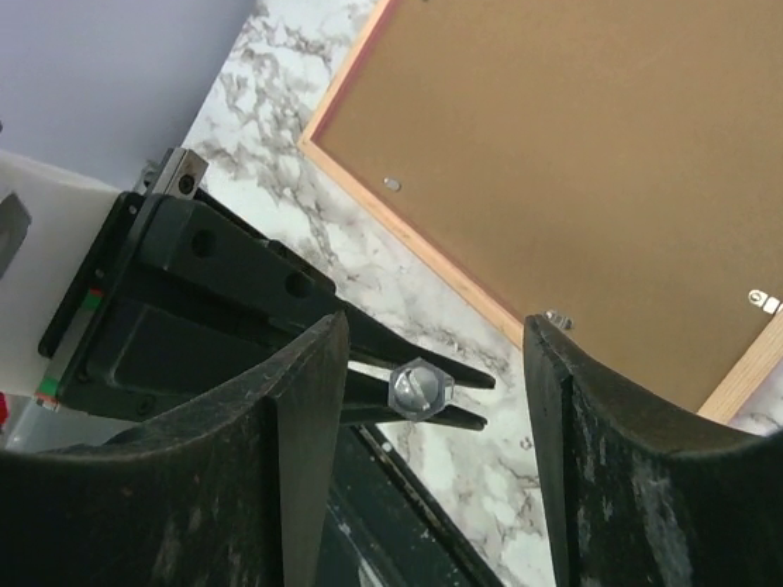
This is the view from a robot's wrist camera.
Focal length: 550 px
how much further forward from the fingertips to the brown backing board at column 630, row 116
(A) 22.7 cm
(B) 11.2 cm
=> A
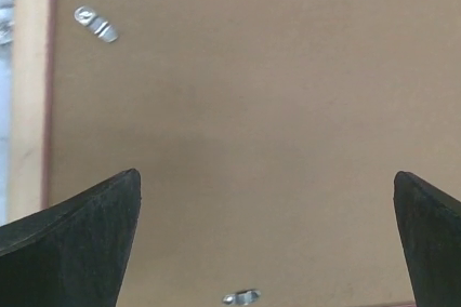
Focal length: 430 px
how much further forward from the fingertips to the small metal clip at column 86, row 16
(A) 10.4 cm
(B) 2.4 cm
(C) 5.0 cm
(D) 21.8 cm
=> A
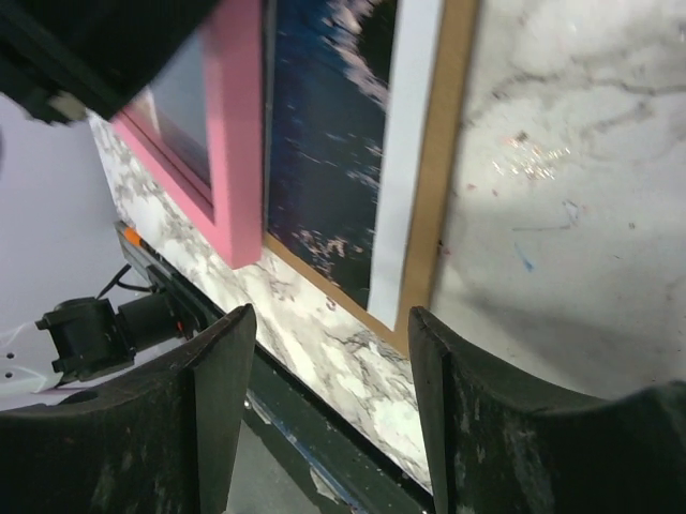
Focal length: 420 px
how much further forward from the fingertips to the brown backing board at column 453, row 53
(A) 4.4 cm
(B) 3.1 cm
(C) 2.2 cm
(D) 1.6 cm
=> A
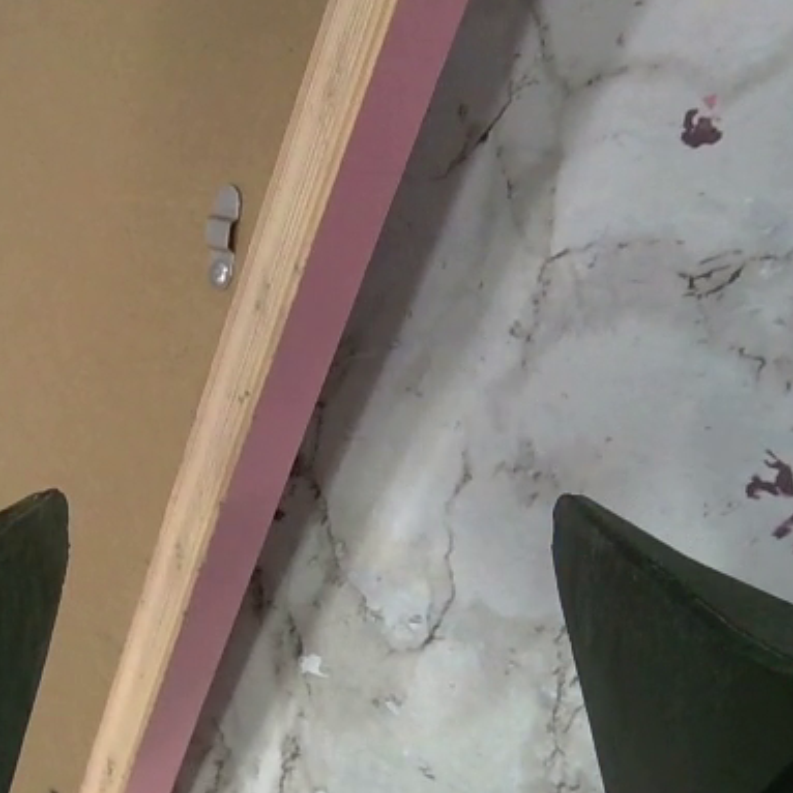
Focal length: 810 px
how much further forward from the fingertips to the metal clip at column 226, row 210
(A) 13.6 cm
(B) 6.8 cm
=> B
